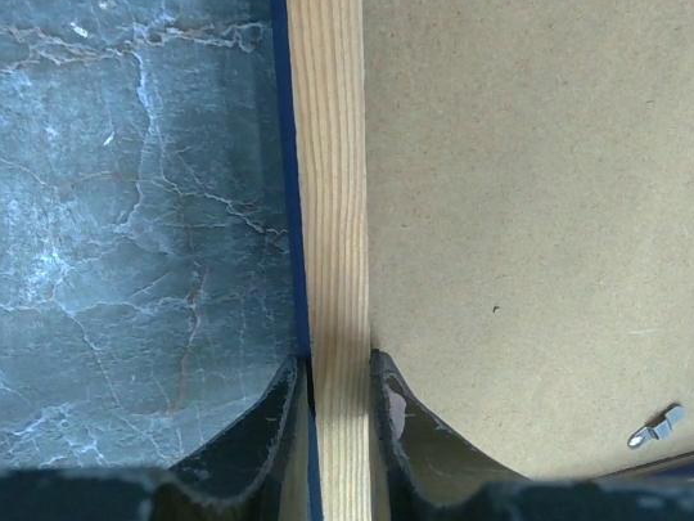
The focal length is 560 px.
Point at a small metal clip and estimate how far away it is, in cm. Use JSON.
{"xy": [657, 430], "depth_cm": 20.0}
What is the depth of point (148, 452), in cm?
15.4
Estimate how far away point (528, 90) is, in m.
0.137
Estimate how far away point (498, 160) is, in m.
0.142
